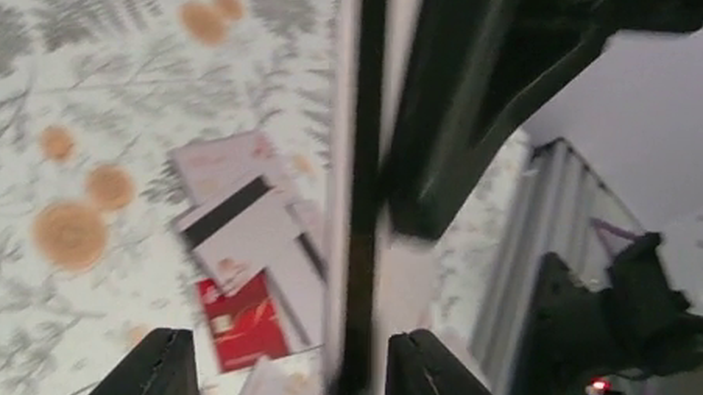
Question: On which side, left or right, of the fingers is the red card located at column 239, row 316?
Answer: left

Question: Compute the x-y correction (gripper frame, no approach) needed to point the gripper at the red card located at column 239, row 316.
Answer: left: 3 centimeters, then down: 20 centimeters

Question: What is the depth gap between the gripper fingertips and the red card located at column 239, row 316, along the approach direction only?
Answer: 24 centimeters

